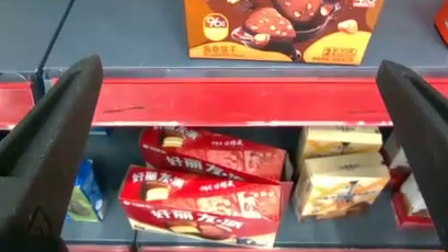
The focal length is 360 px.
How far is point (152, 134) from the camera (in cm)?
58.3
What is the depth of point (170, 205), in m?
0.519
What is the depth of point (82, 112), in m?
0.104
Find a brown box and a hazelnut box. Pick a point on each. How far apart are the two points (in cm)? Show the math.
Brown box: pixel (342, 183), depth ~ 52.8 cm
Hazelnut box: pixel (217, 209), depth ~ 51.8 cm
Gap in the image plane ~ 18.7 cm
Depth gap = 52.8 - 51.8 = 1.0 cm
Distance = sqrt(gap in the image plane**2 + depth gap**2) = sqrt(18.7**2 + 1.0**2) = 18.7 cm
